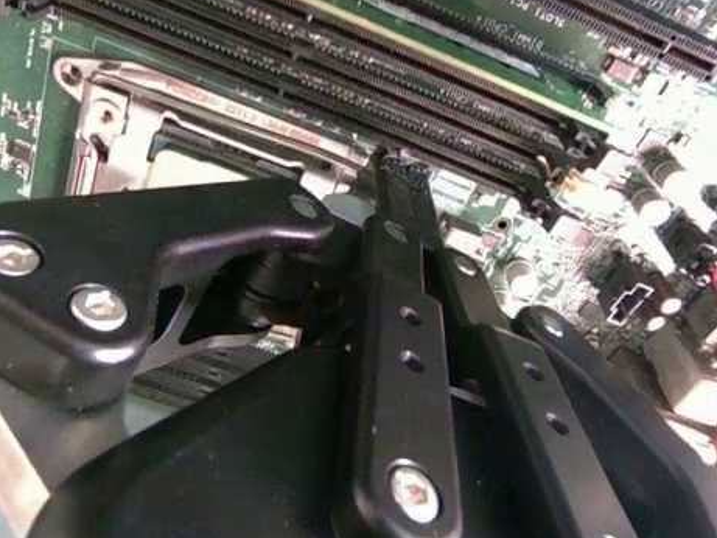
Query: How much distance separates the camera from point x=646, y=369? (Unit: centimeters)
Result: 19.7 cm.
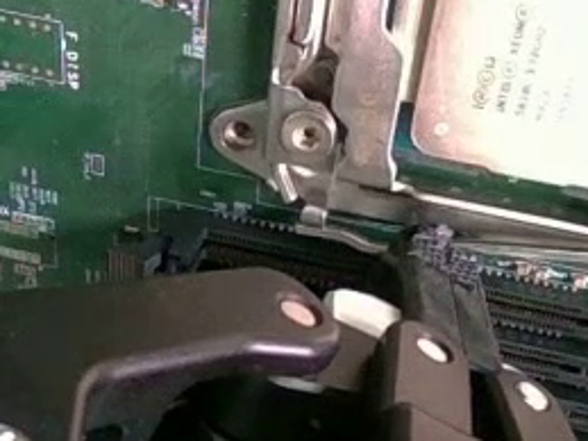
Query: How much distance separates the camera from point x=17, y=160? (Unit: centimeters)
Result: 16.6 cm.
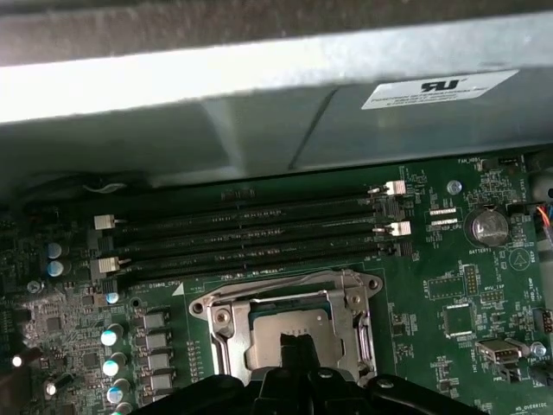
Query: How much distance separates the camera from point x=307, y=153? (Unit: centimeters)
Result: 13.8 cm.
